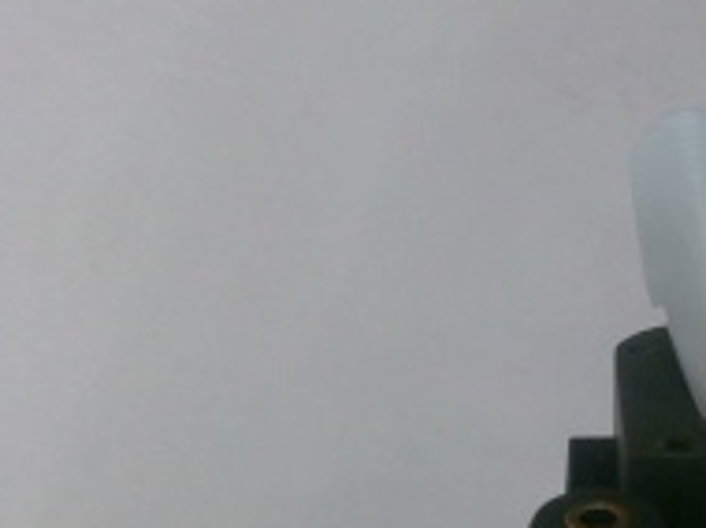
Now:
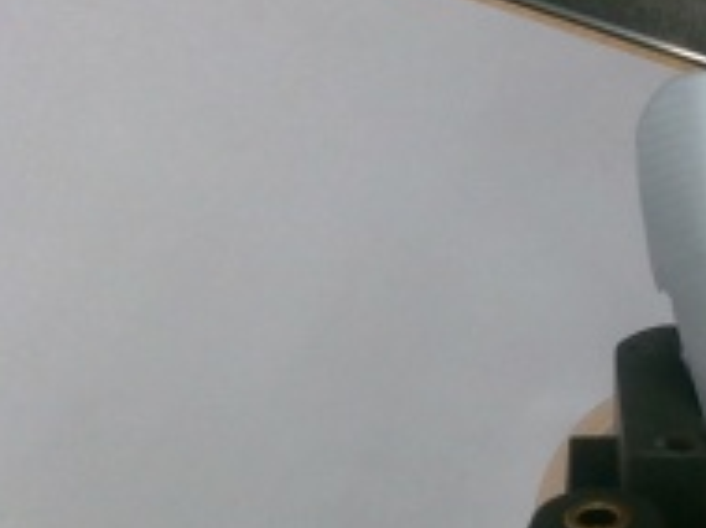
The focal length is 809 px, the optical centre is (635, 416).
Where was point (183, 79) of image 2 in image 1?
[142, 52]
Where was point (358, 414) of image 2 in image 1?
[377, 435]
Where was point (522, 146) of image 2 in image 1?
[527, 89]
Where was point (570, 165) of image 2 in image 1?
[585, 106]
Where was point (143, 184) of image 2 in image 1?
[117, 186]
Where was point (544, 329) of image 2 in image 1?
[570, 314]
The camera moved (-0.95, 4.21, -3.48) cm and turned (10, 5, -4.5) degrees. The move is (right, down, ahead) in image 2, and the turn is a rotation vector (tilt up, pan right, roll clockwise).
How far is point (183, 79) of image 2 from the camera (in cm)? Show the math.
Match in image 1: (142, 52)
Lens distortion: small
Without the rotation = (142, 52) rotated by (-10, -5, 4.5) degrees = (102, 157)
Disparity in x = 102 − 183 = -81 px
Pixels from centre = 102 − 635 = -533 px
Depth = (focal length × move right − pixels from centre × move ahead) ÷ disparity = (809 × (-0.95) − (-533) × (-3.48)) ÷ (-81) = (-768.55 − 1854.84) ÷ (-81) = -2623.39 ÷ (-81) = 32.4 cm
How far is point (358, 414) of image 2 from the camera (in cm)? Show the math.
Match in image 1: (377, 435)
Lens distortion: small
Without the rotation = (377, 435) rotated by (-10, -5, 4.5) degrees = (285, 557)
Disparity in y = 557 − 414 = 143 px
Pixels from centre = 557 − 416 = 141 px
Depth = (focal length × move down − pixels from centre × move ahead) ÷ disparity = (809 × 4.21 − 141 × (-3.48)) ÷ 143 = (3405.89 − (-490.68)) ÷ 143 = 3896.57 ÷ 143 = 27.2 cm
